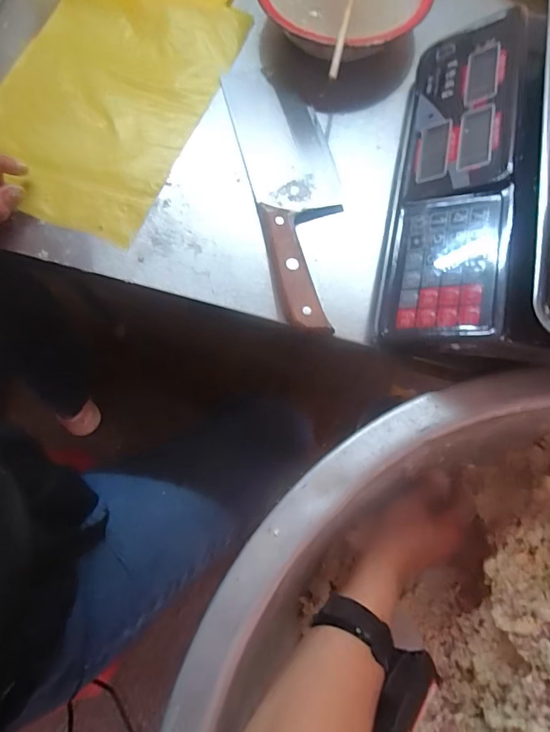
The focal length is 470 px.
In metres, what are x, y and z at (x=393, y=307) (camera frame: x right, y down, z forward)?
(0.096, -0.047, 0.380)

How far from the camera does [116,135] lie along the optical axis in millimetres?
464

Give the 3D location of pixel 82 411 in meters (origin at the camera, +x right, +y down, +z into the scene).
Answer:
(-0.433, 0.102, 1.054)

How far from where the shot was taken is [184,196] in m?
0.447

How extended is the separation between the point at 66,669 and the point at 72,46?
2.076ft

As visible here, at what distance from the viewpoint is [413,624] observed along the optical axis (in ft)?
1.615

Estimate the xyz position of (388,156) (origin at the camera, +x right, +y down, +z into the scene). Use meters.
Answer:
(0.120, -0.222, 0.497)

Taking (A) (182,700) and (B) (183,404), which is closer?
(A) (182,700)

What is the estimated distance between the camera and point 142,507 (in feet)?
1.752

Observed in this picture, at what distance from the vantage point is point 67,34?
501mm

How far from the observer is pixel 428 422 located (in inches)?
14.09

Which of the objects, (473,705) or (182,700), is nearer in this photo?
(182,700)

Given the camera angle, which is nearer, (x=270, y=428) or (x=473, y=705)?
(x=473, y=705)

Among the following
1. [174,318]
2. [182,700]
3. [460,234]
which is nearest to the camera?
[182,700]

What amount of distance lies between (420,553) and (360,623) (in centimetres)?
9.3

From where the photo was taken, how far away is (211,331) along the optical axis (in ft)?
3.163

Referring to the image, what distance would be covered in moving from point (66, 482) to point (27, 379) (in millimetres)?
633

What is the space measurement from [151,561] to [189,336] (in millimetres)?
545

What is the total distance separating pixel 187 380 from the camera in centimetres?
103.7

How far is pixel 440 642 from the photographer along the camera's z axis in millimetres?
478

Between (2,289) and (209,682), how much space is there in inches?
30.68

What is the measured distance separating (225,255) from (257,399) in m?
0.629

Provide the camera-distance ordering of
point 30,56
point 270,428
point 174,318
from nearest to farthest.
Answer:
1. point 30,56
2. point 174,318
3. point 270,428
